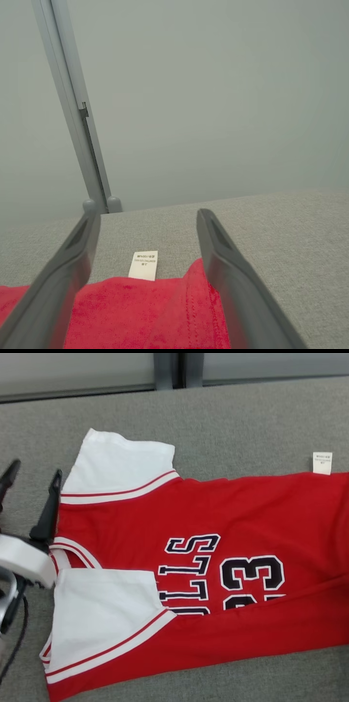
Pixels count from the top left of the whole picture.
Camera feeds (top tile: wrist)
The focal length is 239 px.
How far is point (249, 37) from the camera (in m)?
0.493
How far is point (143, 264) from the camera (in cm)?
23.2
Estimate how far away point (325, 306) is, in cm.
18.4
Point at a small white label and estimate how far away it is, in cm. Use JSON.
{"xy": [143, 265], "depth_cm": 23.1}
